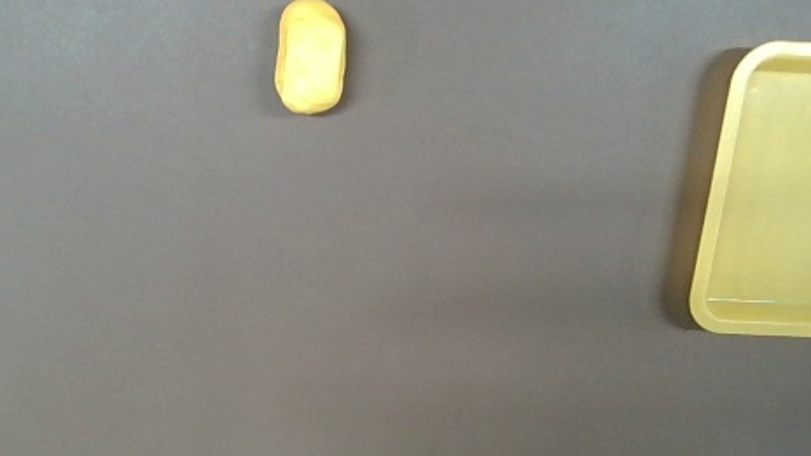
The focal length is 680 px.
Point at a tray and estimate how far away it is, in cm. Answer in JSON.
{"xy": [801, 229], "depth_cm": 62.7}
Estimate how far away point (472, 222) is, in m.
0.63
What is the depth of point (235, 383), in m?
0.67
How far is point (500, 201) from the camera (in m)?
0.62
